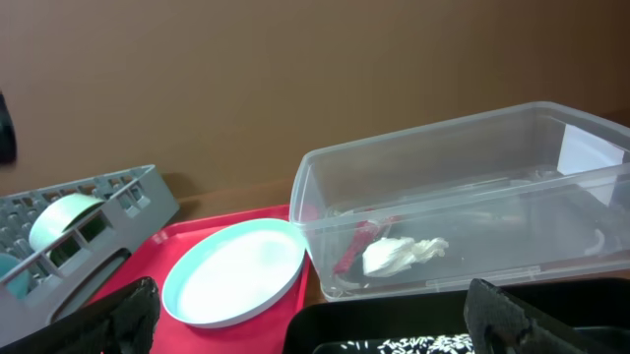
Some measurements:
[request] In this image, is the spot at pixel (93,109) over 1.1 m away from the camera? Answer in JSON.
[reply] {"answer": false}
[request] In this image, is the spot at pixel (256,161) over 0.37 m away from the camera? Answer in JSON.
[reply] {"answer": true}
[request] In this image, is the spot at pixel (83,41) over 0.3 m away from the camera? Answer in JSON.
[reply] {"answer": true}
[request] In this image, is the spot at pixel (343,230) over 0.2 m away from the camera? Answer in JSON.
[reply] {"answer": true}
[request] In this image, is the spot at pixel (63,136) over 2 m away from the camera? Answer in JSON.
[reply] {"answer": false}
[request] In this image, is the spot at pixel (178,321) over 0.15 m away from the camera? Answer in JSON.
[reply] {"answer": true}
